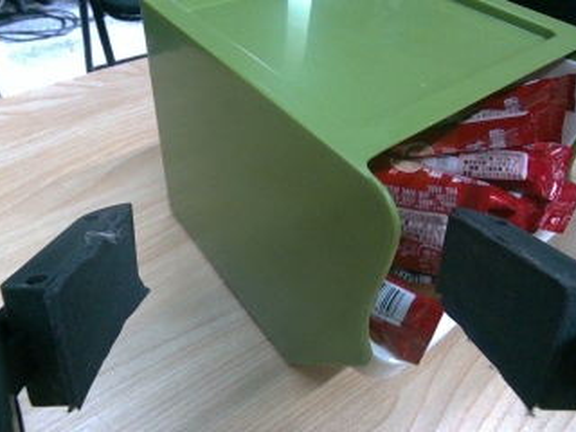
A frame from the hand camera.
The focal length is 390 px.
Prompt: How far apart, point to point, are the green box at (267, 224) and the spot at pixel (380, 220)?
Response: 6.0 centimetres

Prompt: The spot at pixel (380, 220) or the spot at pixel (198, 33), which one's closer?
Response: The spot at pixel (380, 220)

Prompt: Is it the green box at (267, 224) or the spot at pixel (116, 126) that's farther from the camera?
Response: The spot at pixel (116, 126)

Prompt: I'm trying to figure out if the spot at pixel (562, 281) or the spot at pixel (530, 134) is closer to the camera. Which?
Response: The spot at pixel (562, 281)

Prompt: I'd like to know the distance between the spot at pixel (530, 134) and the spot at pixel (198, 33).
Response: 12.8 centimetres

